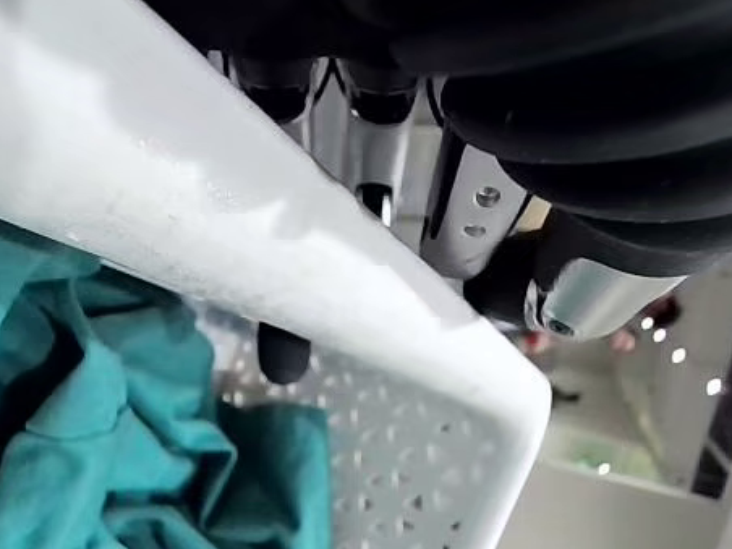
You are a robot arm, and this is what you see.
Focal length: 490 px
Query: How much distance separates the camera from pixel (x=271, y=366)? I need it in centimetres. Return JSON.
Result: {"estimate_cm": 14.7}
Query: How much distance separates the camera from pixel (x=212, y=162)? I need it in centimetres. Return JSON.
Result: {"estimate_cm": 6.2}
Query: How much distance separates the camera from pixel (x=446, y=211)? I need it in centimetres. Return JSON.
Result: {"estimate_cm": 10.4}
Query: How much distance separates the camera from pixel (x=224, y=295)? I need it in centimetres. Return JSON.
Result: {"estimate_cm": 7.9}
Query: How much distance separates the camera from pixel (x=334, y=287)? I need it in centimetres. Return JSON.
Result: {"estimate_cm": 8.4}
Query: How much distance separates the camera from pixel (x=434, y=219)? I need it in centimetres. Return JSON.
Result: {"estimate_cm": 10.9}
